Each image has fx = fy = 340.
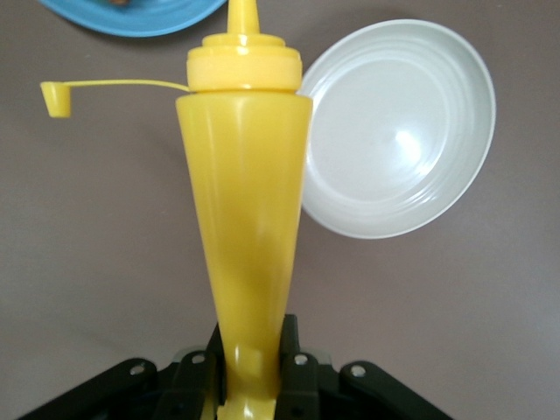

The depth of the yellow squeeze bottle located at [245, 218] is 10 cm.
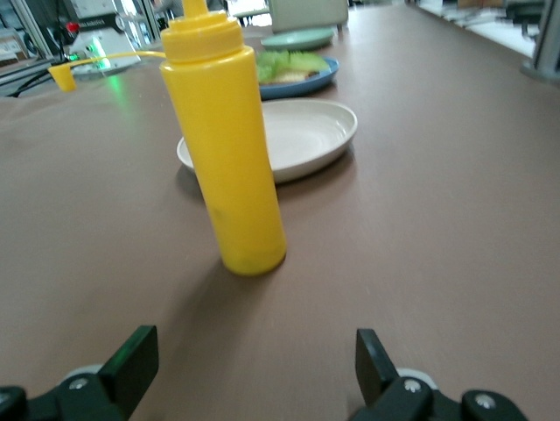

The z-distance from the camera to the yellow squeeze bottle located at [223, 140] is 17 cm.
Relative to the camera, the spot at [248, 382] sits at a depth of 16 cm.
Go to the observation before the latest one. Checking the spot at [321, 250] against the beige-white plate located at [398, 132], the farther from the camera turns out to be the spot at [321, 250].
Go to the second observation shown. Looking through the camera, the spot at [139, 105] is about 64 cm away.
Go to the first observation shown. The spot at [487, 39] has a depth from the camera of 30 cm.
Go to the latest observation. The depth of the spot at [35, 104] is 80 cm.
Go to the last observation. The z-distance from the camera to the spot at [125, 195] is 35 cm.
